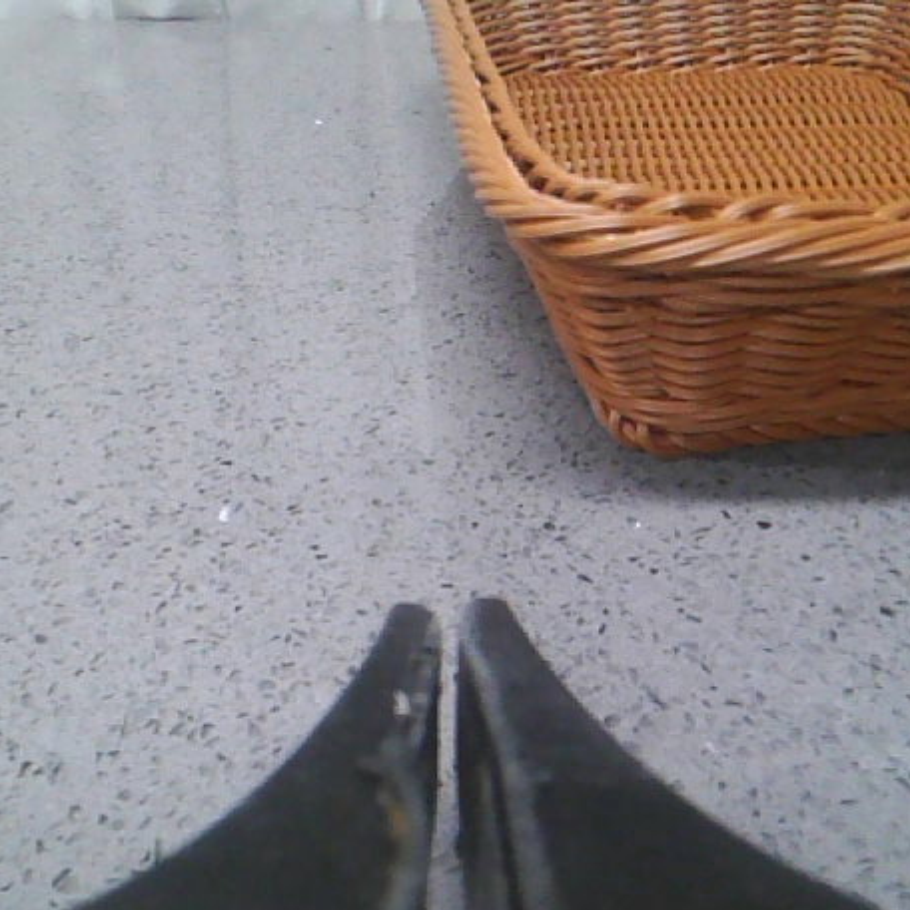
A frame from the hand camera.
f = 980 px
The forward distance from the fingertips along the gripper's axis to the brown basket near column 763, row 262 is 2.7 inches.
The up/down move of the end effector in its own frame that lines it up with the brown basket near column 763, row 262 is 1.6 inches up.
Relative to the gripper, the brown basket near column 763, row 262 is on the right.
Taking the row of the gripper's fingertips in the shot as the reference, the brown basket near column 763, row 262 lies above it.
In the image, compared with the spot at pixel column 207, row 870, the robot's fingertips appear higher.
